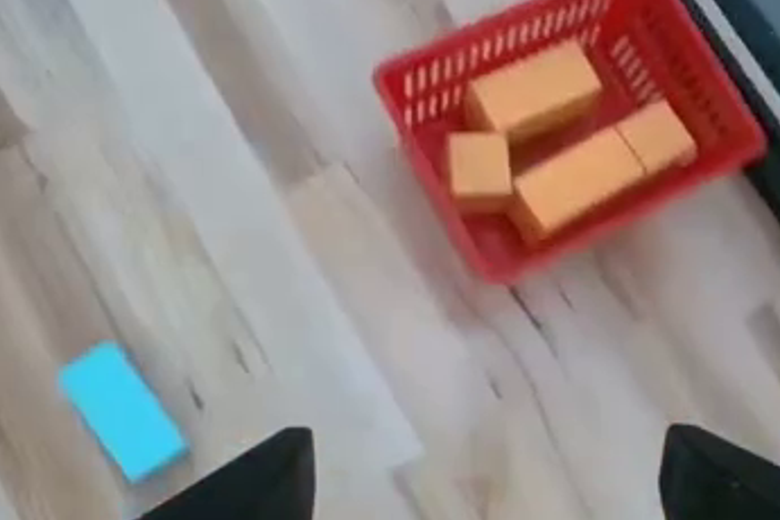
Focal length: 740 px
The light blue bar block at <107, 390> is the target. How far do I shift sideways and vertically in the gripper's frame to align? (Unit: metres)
left by 0.149; down by 0.082

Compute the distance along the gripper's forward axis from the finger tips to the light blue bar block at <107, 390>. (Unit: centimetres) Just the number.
20.0

